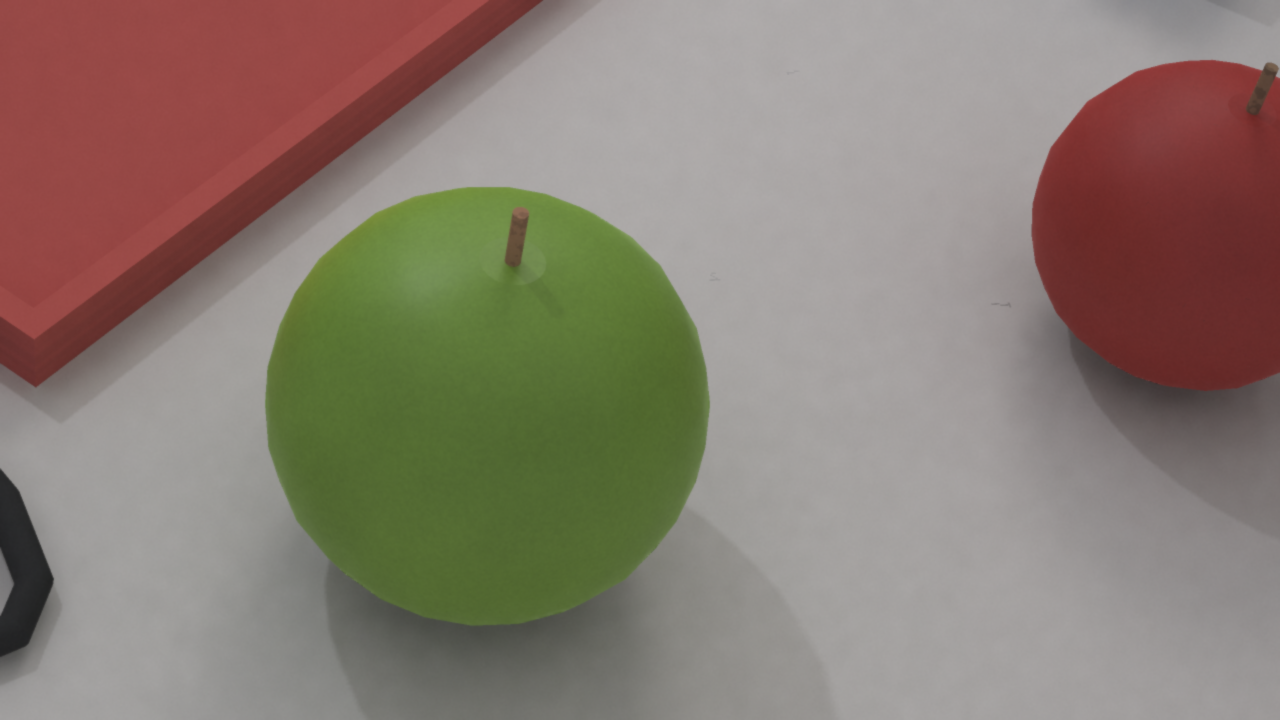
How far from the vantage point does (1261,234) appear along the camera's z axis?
0.426m

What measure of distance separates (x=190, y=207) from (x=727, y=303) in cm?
10.2

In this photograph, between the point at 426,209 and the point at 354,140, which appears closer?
the point at 426,209

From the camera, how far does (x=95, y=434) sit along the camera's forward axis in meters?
0.418

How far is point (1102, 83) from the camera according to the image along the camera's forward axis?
528 mm

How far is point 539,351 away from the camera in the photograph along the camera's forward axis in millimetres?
361

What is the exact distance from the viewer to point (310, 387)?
368 millimetres

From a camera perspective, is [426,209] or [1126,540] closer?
[426,209]

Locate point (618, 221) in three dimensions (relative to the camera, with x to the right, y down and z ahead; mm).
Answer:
(-4, -27, 474)

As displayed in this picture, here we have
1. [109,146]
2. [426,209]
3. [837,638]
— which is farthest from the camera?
[109,146]

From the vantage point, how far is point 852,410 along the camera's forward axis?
1.476 feet

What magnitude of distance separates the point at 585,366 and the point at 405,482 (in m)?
0.032

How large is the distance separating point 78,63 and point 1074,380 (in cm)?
20.3

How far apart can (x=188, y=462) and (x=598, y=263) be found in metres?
0.089

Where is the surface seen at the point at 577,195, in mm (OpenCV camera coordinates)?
(-12, -32, 477)

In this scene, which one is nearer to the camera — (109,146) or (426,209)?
(426,209)

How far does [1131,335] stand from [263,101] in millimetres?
173

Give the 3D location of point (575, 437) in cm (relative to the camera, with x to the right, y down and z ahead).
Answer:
(-1.0, 1.1, 36.1)

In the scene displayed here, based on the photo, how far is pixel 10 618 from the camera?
38.2cm

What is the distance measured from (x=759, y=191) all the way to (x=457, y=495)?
0.147 meters

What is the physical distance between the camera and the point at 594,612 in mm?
409

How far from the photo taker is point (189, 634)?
0.393 meters

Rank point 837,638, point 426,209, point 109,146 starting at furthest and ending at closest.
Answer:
point 109,146 > point 837,638 > point 426,209
